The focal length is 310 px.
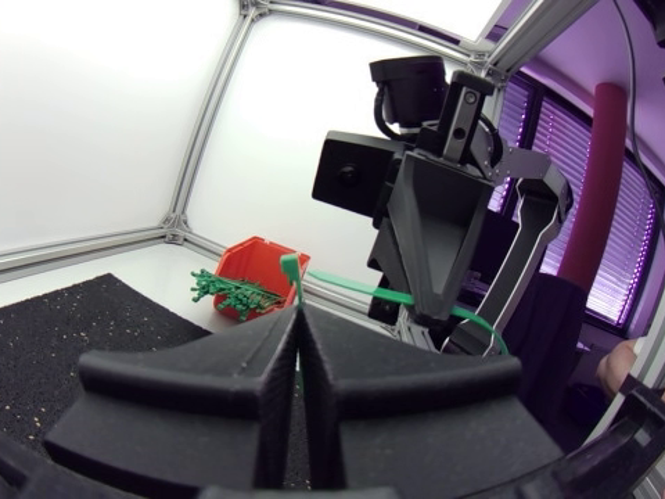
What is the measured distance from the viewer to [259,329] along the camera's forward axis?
7.8 centimetres

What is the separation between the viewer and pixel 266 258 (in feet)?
2.365

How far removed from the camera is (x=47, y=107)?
1.020 feet

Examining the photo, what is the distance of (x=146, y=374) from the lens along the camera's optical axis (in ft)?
0.123

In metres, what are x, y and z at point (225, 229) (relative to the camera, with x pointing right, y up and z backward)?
(-0.304, 0.055, -0.853)

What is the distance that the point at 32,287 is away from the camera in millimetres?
331

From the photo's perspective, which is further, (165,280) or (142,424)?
(165,280)

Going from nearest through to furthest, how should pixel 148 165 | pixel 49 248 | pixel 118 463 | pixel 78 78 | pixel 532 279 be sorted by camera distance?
1. pixel 118 463
2. pixel 78 78
3. pixel 49 248
4. pixel 148 165
5. pixel 532 279

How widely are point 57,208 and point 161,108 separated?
346 millimetres

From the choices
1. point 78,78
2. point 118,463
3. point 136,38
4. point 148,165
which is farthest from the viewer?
point 148,165

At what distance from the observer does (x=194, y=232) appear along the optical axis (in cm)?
86.2

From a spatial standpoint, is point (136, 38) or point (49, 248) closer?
point (49, 248)

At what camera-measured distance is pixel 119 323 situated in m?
0.373

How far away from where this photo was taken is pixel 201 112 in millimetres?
769

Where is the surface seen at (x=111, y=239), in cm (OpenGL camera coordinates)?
(-48.1, 1.5, -56.6)

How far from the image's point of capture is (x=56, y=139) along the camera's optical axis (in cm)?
35.7

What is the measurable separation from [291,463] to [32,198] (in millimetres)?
570

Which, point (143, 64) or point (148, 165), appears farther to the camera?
point (148, 165)

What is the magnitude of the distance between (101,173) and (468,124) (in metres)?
0.662

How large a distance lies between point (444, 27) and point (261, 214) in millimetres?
714

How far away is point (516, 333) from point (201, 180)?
3.624 ft

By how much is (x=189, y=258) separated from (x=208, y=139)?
1.138 feet

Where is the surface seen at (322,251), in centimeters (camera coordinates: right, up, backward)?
(-2.7, -0.6, -83.8)
